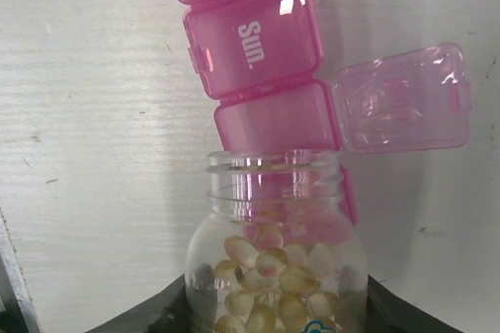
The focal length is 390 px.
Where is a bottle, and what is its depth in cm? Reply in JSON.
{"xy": [277, 279], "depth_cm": 8.8}
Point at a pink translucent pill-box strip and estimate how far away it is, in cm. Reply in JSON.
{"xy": [253, 35], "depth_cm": 11.5}
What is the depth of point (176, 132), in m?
0.151
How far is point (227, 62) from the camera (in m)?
0.118
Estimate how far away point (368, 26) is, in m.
0.134
